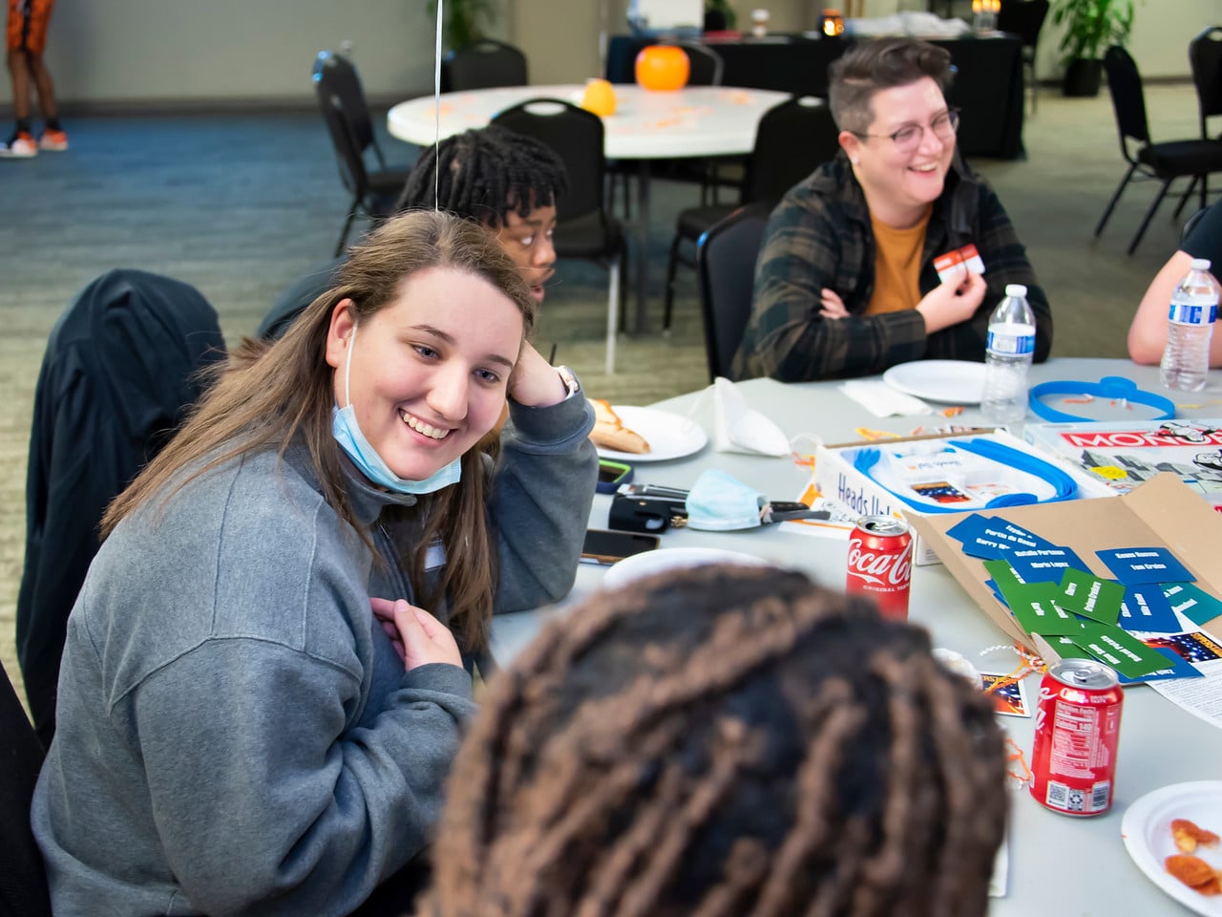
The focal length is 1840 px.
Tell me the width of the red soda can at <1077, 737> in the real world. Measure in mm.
66 mm
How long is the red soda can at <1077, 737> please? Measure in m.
0.123 m
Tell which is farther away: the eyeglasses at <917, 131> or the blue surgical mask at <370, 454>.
the eyeglasses
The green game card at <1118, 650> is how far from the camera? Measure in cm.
166.3 cm
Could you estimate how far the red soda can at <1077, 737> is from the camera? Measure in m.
1.449 m
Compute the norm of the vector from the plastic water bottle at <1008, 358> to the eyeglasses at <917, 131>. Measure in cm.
44.4 cm
